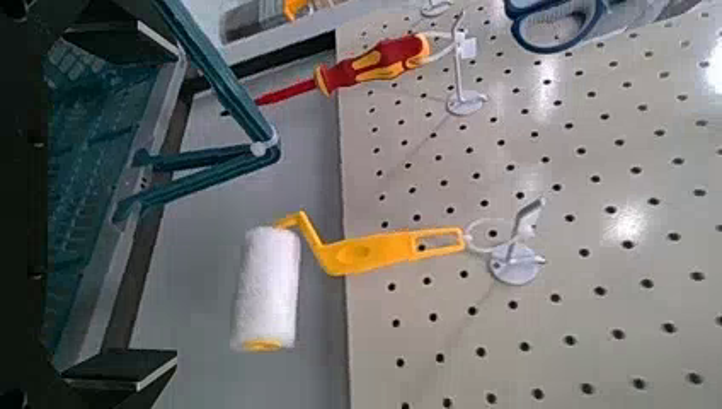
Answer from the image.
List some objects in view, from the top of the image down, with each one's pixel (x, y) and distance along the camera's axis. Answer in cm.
1. red yellow screwdriver: [387, 60]; 30.3 cm
2. white pegboard hook: [462, 103]; 36.8 cm
3. teal plastic basket: [97, 106]; 33.7 cm
4. beige pegboard: [620, 137]; 30.1 cm
5. white pegboard hook: [511, 261]; 27.5 cm
6. yellow paint roller: [264, 319]; 22.4 cm

